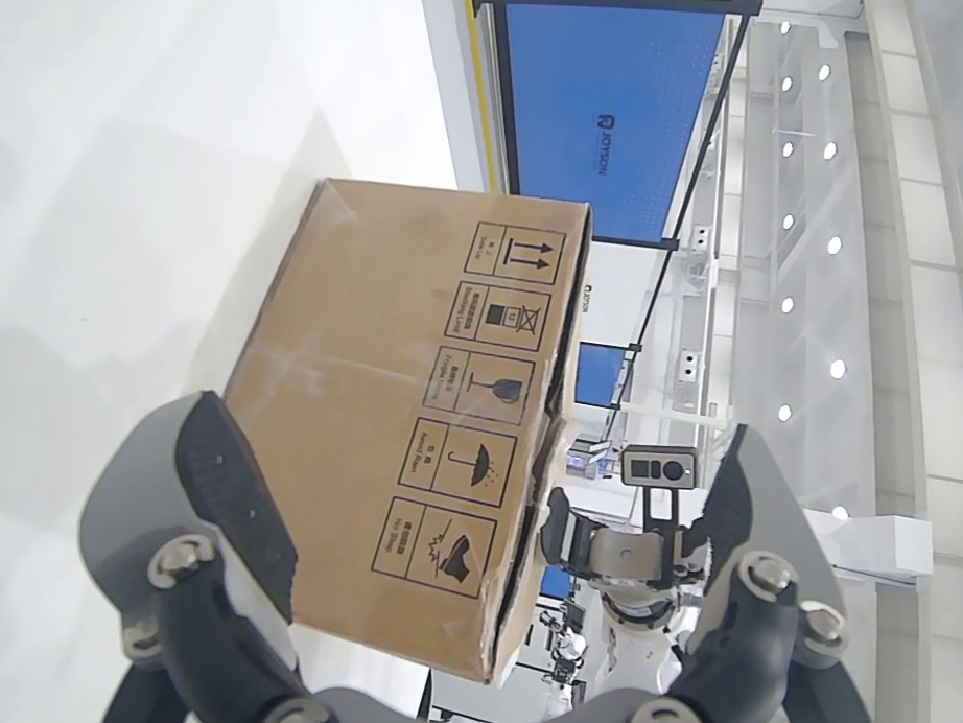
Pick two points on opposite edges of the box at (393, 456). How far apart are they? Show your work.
Actual span ≈ 22.9 cm
Edges: (374, 646), (420, 189)
Span in pixels = √((420 − 374)² + (646 − 189)²) = 459 px
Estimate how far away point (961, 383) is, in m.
4.71
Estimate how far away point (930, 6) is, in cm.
479.0
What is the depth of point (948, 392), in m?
4.72
